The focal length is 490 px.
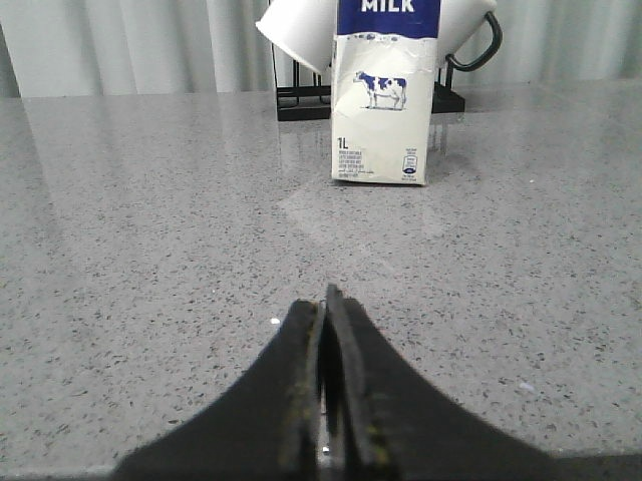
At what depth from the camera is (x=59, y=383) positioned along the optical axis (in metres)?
0.209

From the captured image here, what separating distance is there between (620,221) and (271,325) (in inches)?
9.53

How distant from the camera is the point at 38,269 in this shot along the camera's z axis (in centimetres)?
29.3

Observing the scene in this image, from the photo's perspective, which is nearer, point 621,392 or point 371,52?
point 621,392

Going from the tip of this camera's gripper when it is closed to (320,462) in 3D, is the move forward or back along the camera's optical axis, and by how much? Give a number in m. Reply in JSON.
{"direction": "forward", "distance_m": 0.056}

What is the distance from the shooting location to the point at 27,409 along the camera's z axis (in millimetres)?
196

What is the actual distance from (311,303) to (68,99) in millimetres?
727

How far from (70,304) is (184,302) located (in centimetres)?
5.9

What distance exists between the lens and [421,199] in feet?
1.208

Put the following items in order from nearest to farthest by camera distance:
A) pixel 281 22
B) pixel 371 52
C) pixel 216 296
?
pixel 216 296
pixel 371 52
pixel 281 22

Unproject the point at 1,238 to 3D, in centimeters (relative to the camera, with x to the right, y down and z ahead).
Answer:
(-21.1, 1.2, 32.9)

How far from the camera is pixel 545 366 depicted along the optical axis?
0.211 m

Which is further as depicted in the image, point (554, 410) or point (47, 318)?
point (47, 318)

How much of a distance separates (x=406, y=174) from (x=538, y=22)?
493 mm

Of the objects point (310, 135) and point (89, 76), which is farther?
point (89, 76)

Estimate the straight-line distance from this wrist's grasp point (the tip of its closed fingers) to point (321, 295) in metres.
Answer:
0.145

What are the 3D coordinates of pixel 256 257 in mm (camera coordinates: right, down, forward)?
(-40, 22, 299)

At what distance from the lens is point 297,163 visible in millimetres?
446

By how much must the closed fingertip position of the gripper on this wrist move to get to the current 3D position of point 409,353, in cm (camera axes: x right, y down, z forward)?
(3.9, 2.6, 10.4)

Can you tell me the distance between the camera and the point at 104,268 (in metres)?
0.293

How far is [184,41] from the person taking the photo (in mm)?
723

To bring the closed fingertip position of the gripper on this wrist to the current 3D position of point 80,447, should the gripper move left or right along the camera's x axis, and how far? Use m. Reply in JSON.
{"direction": "left", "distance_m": 0.086}

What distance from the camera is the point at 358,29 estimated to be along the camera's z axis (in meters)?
0.341

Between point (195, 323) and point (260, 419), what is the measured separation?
0.616 ft

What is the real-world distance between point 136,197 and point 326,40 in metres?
0.260

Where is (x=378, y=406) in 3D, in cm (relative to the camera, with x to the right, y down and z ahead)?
(0.8, 2.6, 6.8)

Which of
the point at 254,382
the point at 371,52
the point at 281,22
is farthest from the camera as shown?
the point at 281,22
